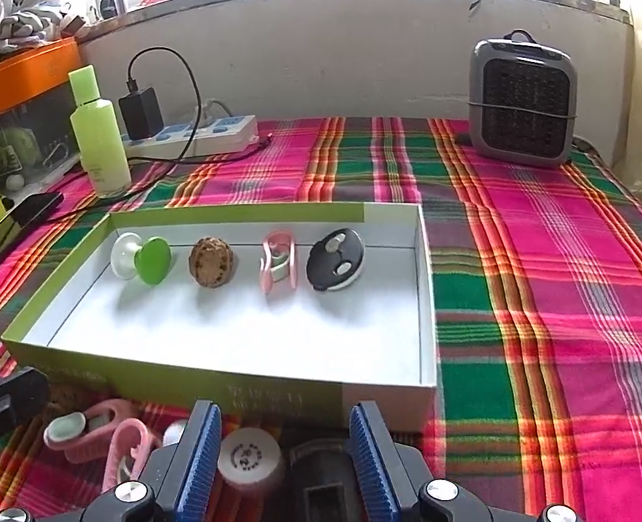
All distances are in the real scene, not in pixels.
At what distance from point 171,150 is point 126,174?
0.254 feet

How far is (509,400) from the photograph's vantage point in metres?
0.181

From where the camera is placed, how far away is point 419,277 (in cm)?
24.2

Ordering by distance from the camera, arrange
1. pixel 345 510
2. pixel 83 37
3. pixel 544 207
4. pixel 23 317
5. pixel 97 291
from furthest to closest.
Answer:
pixel 83 37 → pixel 544 207 → pixel 97 291 → pixel 23 317 → pixel 345 510

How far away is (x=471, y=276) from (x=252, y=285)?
0.476ft

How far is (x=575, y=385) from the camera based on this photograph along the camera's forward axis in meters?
0.182

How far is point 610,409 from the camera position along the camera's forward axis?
0.543ft

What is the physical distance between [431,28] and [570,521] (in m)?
0.641

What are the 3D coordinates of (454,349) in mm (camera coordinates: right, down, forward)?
(73, 46, 211)

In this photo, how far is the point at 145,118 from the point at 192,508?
52.7 cm

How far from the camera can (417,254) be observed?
0.270 m

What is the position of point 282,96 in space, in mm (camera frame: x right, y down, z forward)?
(-57, -269, 631)

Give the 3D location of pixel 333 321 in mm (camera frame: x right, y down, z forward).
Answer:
(7, 34, 235)

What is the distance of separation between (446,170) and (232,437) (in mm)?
334

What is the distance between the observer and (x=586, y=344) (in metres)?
0.198

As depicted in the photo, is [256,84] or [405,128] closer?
[405,128]

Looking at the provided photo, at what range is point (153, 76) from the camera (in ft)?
2.043

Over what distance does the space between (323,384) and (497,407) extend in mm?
91

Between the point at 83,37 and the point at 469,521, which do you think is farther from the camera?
the point at 83,37

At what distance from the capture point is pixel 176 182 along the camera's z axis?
42.9 cm

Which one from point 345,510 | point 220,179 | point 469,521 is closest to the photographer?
point 469,521

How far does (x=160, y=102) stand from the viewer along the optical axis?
64.7 centimetres

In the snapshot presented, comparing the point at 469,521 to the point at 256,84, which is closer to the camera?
the point at 469,521
